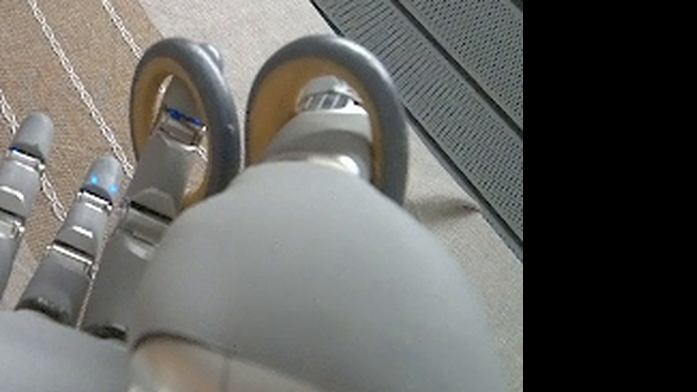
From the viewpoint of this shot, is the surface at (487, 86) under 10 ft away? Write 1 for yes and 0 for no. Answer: 1
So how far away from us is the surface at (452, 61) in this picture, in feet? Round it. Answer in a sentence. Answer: I'd estimate 5 ft.
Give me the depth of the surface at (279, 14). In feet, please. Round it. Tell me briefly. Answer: Estimated at 3 ft.
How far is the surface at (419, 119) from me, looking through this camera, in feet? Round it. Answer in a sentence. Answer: I'd say 5 ft.
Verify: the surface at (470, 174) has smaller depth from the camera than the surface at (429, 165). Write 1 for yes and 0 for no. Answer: 0
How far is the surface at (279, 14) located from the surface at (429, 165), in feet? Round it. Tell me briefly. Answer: Approximately 1 ft.
